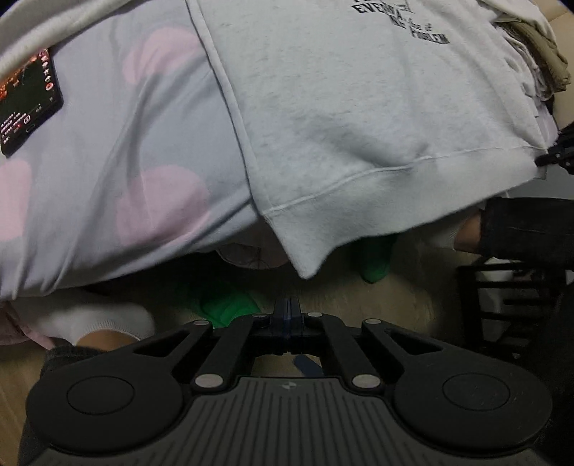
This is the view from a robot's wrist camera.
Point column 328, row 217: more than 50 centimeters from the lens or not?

no

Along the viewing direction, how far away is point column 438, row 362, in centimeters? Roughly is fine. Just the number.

6

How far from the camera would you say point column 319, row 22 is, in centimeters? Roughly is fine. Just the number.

20

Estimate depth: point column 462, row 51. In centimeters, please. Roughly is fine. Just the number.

29

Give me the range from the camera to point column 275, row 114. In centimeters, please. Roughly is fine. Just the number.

18

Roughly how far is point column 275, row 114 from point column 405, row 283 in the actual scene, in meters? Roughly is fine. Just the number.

0.76

